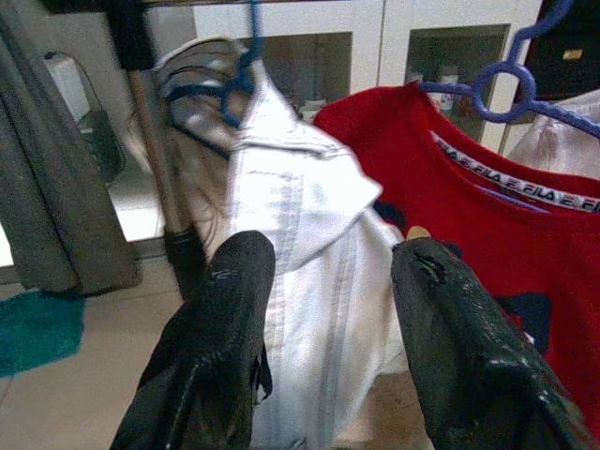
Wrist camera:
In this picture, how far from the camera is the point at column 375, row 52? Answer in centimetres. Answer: Somewhere near 79.9 cm.
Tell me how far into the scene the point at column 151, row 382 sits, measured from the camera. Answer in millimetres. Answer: Somewhere near 58 mm.
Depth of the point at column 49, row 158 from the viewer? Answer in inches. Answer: Close to 35.3 in.
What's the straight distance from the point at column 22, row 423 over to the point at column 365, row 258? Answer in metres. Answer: It's about 1.141 m.
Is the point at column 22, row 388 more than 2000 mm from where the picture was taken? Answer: no
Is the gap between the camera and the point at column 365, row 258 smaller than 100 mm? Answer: no
